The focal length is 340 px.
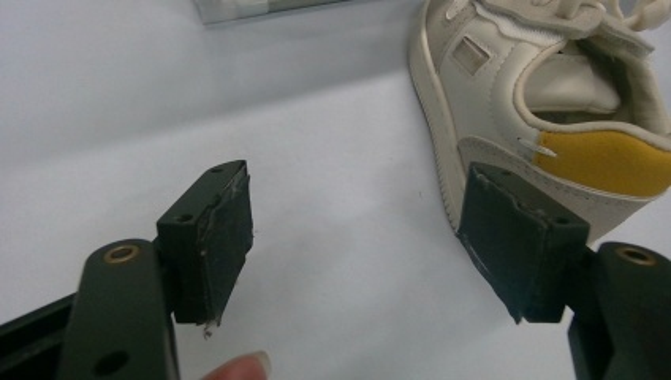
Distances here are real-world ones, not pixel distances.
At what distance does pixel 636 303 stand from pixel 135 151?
0.530 ft

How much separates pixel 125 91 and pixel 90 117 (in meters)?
0.019

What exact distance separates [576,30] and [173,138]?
15.7cm

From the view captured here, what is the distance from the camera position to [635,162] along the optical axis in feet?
0.310

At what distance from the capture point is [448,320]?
0.134 metres

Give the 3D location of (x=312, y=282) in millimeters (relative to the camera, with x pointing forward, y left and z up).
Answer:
(131, 9, -35)

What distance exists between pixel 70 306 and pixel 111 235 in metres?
0.069

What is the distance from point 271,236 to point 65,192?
79 mm

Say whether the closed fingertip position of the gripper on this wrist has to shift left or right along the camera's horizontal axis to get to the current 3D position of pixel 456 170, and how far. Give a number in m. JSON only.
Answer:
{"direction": "right", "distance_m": 0.044}

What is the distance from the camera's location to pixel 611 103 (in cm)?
13.2

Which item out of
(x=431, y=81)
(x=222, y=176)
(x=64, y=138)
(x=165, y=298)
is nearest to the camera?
(x=165, y=298)

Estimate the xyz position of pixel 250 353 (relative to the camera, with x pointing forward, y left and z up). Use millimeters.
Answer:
(117, 29, -56)

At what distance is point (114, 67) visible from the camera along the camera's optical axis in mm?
157

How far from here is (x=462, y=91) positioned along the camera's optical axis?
0.139 meters

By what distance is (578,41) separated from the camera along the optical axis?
135 millimetres

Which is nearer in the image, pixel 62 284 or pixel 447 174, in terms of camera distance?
pixel 62 284

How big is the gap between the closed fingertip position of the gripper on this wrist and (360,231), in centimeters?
4.3

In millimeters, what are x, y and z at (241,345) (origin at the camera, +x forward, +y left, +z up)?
(118, 33, -54)

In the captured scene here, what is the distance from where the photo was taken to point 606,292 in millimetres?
62

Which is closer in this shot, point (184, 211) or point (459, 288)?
point (184, 211)

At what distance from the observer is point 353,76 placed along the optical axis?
7.10 inches

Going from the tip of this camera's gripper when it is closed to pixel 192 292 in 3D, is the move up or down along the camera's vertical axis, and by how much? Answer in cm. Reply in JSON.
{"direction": "down", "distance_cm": 2.7}

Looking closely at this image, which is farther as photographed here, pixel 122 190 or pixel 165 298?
pixel 122 190

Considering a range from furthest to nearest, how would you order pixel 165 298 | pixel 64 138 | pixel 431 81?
1. pixel 431 81
2. pixel 64 138
3. pixel 165 298

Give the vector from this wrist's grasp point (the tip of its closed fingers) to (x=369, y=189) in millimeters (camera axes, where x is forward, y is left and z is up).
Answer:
(45, -10, -4)

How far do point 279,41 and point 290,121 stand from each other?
5.1cm

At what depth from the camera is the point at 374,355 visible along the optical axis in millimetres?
123
